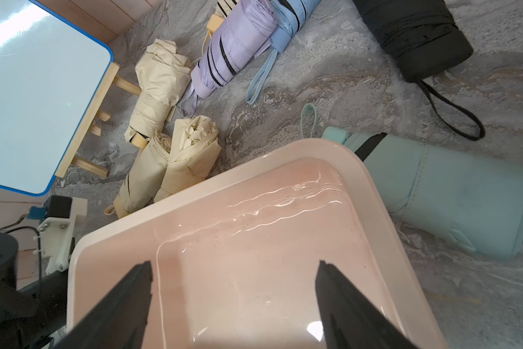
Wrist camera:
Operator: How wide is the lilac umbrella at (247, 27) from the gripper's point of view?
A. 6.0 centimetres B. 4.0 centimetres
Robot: A.
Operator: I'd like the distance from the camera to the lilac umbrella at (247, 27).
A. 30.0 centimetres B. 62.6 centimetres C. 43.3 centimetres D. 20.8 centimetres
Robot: A.
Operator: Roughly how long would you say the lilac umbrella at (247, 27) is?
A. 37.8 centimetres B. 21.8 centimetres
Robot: B.
